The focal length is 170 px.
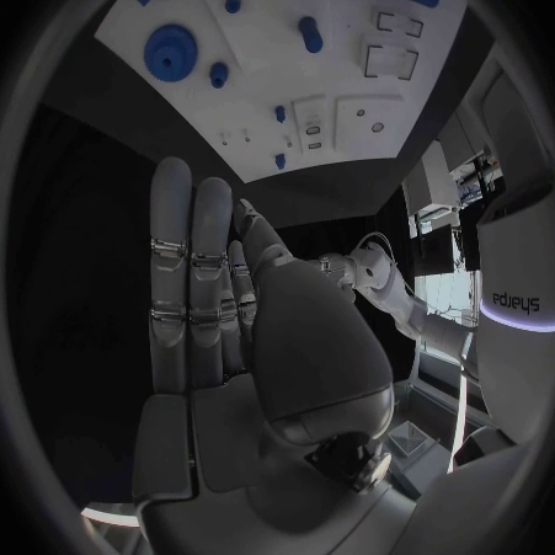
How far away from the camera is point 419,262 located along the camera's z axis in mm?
1221

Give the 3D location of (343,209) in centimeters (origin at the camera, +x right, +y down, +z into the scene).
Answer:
(27.2, -22.0, 62.0)

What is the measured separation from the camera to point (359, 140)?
0.254 metres

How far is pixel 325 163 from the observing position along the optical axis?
1.107ft

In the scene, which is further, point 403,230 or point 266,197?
point 403,230

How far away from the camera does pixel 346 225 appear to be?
1288mm

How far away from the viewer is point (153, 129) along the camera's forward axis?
0.602ft

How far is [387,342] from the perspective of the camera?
4.050 ft

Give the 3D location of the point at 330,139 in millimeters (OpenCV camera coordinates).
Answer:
(101, -207, 260)

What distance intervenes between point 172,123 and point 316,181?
362 millimetres

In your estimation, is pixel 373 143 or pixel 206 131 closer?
pixel 206 131

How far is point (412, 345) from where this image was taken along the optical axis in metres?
1.134

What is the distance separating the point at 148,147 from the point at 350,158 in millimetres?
418

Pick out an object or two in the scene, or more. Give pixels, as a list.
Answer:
- disc [171,54]

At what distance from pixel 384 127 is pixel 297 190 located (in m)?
0.285

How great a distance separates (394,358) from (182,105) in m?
1.744

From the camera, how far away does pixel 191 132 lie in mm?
217

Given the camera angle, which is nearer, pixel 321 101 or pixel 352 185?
pixel 321 101
